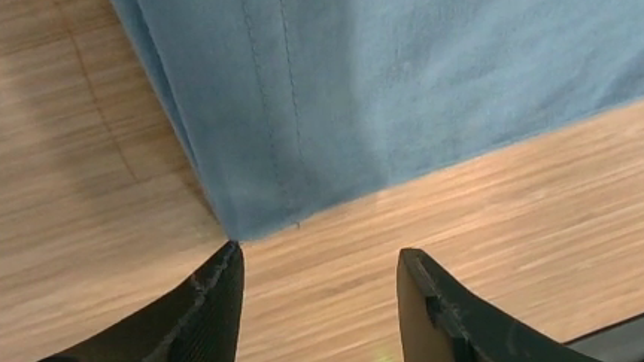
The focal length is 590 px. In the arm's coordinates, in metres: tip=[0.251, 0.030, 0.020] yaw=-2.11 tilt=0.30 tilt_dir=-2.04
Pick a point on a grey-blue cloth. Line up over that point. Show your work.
Grey-blue cloth: at (362, 5)
Spot straight below the gripper: (310, 218)
Offset right in the image ≈ 0.012 m
Offset up in the image ≈ 0.063 m
Image right, in the arm's axes = (cos(yaw), sin(yaw)) = (cos(-2.11), sin(-2.11)) = (-0.513, -0.858)
Image up, in the arm's axes = (-sin(yaw), cos(yaw)) = (0.858, -0.513)
Move = offset right × image right + offset up × image up = 0.012 × (-0.513, -0.858) + 0.063 × (0.858, -0.513) = (0.048, -0.043) m
Target = tip + move = (0.251, 0.030) + (0.048, -0.043) = (0.299, -0.013) m
Distance to move = √(0.048² + (-0.043)²) = 0.064 m
Lined up before moving (within 0.02 m)? 0.064 ≥ 0.02, so no
